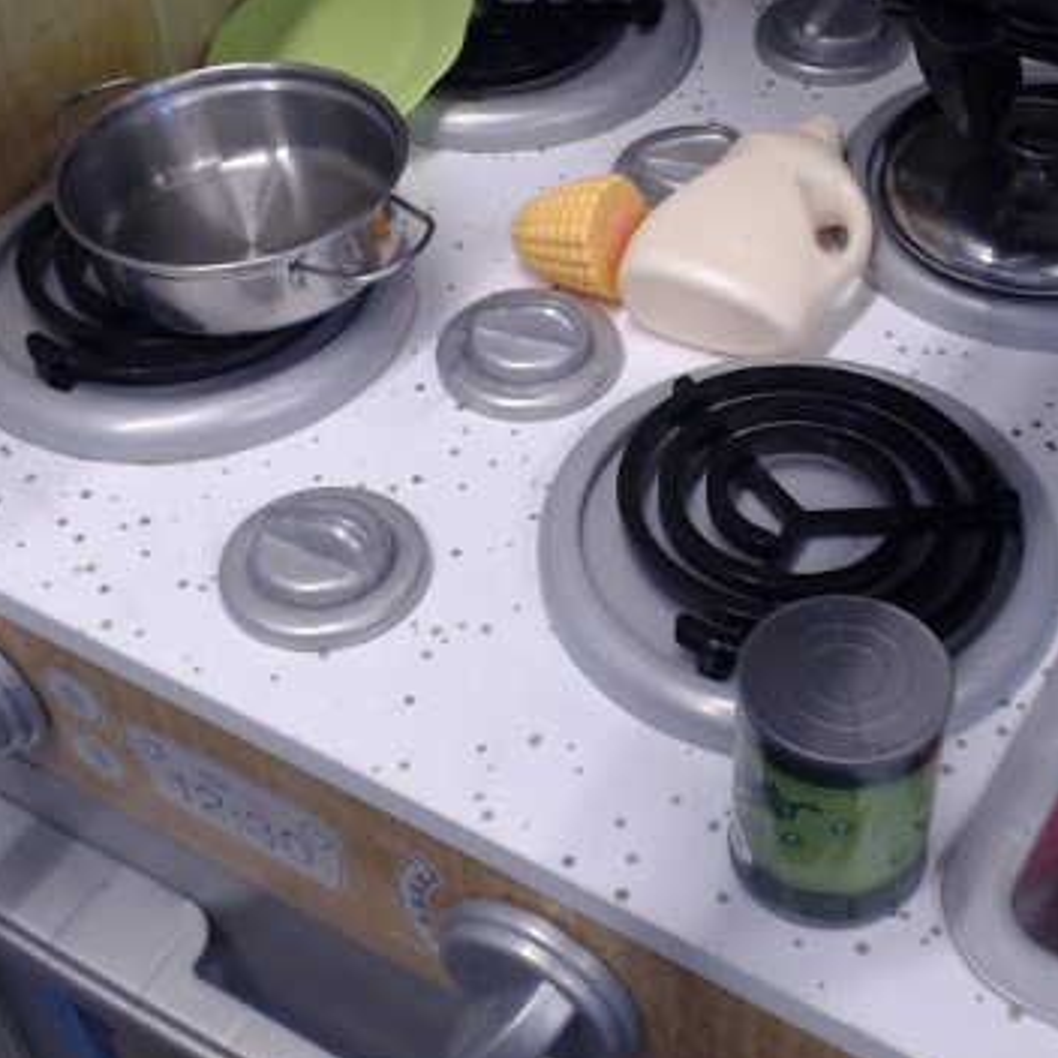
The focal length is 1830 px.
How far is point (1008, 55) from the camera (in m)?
0.544
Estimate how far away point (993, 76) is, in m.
0.540
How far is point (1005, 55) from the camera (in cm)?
54.2
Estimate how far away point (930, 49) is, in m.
0.516
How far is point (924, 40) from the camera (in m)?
0.514
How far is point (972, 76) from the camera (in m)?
0.526
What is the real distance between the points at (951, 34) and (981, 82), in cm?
2.9
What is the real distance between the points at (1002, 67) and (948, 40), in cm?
4.1
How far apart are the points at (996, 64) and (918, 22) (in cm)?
3.9
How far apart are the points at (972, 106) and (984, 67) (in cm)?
1.2
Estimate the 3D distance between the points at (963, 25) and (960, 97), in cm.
2.5
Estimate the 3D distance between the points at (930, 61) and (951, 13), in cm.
1.7
